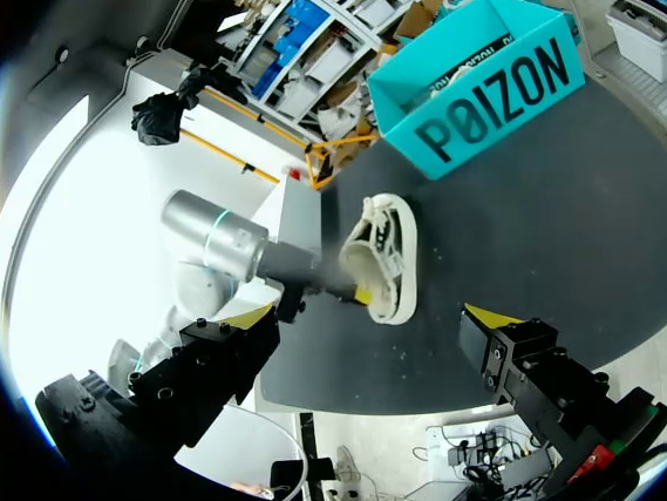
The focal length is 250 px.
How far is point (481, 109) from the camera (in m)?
0.347
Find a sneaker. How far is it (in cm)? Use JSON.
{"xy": [378, 252], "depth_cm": 39.0}
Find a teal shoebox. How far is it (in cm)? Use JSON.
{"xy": [437, 115], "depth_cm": 35.9}
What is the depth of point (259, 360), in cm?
8.5
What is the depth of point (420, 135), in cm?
39.0
